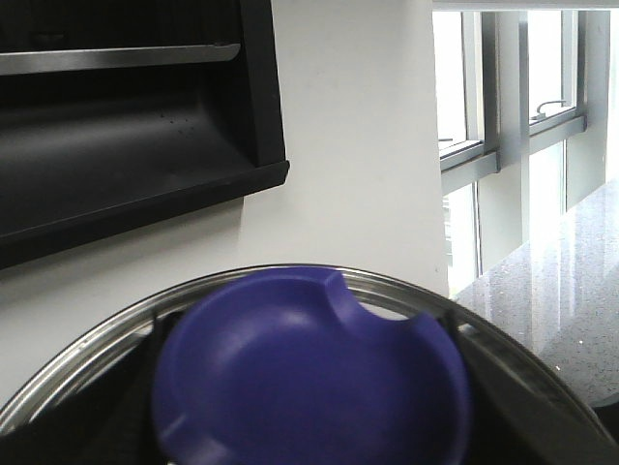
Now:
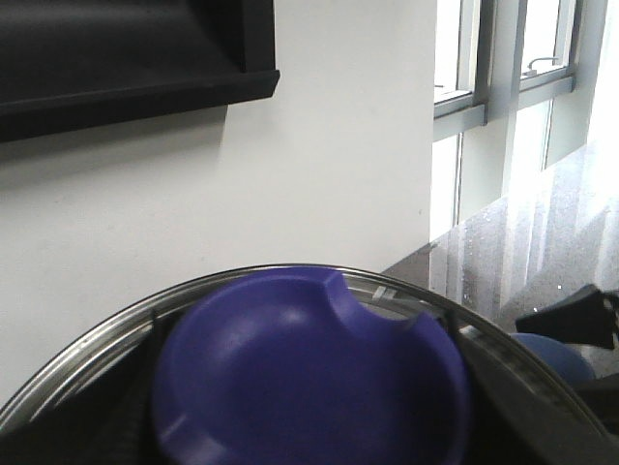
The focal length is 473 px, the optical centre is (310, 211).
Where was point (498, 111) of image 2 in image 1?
[510, 157]
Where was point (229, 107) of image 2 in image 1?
[245, 196]
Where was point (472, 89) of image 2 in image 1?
[482, 138]
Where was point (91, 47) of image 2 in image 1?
[122, 162]
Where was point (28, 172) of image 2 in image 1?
[68, 273]
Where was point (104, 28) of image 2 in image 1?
[133, 144]
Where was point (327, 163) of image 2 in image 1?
[341, 233]
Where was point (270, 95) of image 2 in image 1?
[282, 183]
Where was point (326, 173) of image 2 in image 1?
[341, 243]
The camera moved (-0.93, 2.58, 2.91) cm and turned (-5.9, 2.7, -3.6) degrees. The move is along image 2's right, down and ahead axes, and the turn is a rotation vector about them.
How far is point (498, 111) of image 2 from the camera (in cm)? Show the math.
In image 1: (510, 157)
Lens distortion: small
Corrected for the turn = (510, 157) rotated by (5.9, -2.7, 3.6) degrees = (492, 120)
Parallax in y = 120 - 111 = 9 px, too small to triangulate
Depth by eye ≈ 150.5 cm
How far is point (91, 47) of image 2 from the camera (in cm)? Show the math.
In image 1: (122, 162)
Lens distortion: small
Corrected for the turn = (122, 162) rotated by (5.9, -2.7, 3.6) degrees = (97, 98)
Parallax in y = 98 - 47 = 51 px
Pixels from centre = 98 - 211 = -113 px
Depth = (focal length · move down - pixels from centre · move ahead) / parallax = (473 · 2.58 - (-113) · 2.91) / 51 = (1220.34 - (-328.83)) / 51 = 1549.17 / 51 = 30.4 cm
